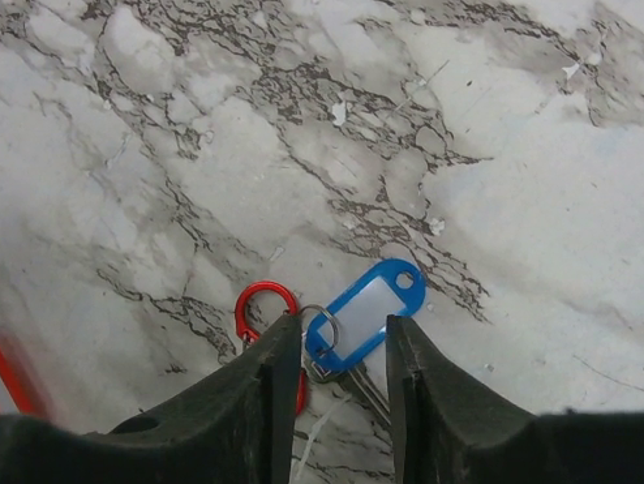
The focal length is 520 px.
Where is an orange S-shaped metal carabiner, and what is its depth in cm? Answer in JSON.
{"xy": [243, 333], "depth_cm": 18.5}
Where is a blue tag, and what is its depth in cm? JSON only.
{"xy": [391, 290], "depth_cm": 18.5}
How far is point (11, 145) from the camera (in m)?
0.200
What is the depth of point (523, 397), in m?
0.179
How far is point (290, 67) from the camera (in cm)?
19.4
